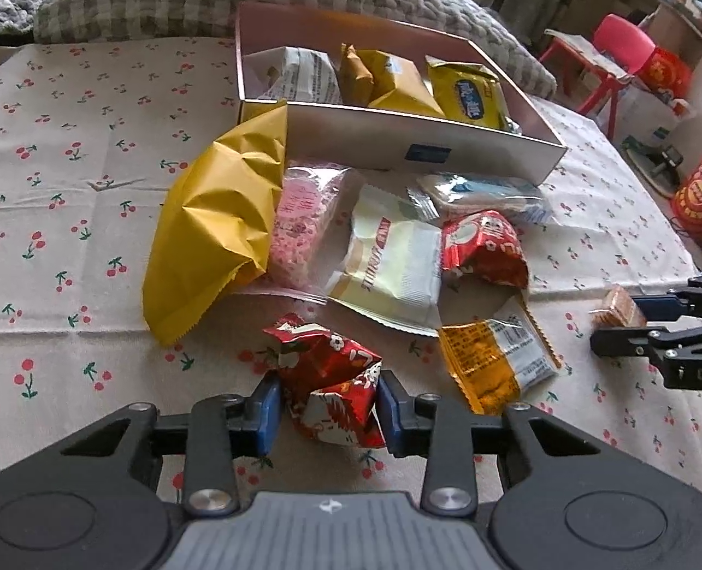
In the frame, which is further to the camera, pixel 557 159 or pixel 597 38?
pixel 597 38

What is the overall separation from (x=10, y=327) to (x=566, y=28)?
255.7cm

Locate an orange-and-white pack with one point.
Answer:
[496,362]

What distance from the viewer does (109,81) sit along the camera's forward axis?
10.51 inches

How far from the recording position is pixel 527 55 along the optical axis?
44.3 cm

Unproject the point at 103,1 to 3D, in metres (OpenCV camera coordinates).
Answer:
(-0.234, -0.277, 0.265)

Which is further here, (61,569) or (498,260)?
(498,260)

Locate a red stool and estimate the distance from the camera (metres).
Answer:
(611, 57), 1.258 metres

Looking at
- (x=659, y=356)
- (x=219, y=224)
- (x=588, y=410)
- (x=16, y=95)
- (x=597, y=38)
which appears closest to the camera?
(x=219, y=224)

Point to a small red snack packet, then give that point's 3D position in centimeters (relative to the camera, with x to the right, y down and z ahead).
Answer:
[332,390], at (-0.6, 3.4, 12.9)

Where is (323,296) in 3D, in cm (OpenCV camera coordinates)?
(-1.3, 0.6, 19.4)

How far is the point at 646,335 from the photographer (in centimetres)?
18.9

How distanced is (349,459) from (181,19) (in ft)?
1.32

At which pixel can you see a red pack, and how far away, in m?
(483, 248), 0.199 m

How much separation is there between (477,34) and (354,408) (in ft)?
1.55

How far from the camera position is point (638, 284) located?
0.29m

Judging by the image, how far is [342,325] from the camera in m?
0.20

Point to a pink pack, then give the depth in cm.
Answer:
[302, 226], 19.3 cm

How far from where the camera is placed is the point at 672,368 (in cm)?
15.7

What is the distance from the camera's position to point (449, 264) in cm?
20.4

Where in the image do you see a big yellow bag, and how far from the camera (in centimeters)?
[215,226], 13.9 centimeters

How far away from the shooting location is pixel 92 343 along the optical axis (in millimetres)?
156

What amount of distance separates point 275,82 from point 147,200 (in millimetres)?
107
